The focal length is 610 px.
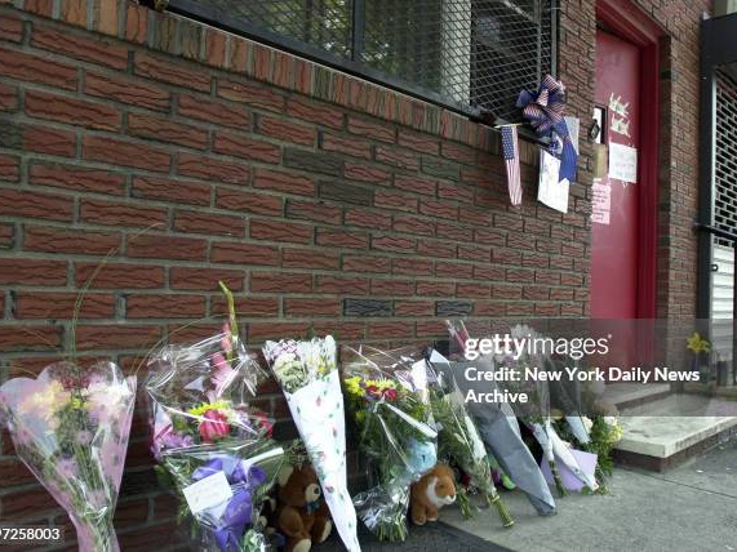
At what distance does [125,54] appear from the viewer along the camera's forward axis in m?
2.21

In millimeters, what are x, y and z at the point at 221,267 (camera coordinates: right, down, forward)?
(-601, -34, 2487)

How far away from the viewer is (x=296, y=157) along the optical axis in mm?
2724

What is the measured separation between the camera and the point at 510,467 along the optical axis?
3009 mm

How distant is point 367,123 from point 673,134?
384 centimetres

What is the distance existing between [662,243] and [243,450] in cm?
470

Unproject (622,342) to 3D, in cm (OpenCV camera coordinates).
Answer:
(185, 48, 437)

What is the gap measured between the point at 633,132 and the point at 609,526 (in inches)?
155

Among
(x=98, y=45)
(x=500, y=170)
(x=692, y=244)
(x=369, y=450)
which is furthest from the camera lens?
(x=692, y=244)

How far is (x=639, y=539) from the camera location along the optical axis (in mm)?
2767

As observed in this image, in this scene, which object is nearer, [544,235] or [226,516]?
[226,516]

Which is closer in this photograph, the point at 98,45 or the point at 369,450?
the point at 98,45

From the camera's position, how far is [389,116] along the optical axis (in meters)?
3.10

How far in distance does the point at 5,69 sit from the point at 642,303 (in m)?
5.18

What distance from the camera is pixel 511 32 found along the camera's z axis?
13.4ft

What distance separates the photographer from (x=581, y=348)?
4.01 metres

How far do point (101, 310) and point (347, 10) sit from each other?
194cm

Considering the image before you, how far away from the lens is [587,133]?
4.55m

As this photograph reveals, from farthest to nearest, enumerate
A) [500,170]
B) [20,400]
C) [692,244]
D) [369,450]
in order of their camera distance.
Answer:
1. [692,244]
2. [500,170]
3. [369,450]
4. [20,400]

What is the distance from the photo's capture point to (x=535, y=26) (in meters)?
4.17

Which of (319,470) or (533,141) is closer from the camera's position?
(319,470)

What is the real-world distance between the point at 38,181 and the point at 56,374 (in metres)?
0.65

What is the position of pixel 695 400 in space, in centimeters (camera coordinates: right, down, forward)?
(250, 95, 460)
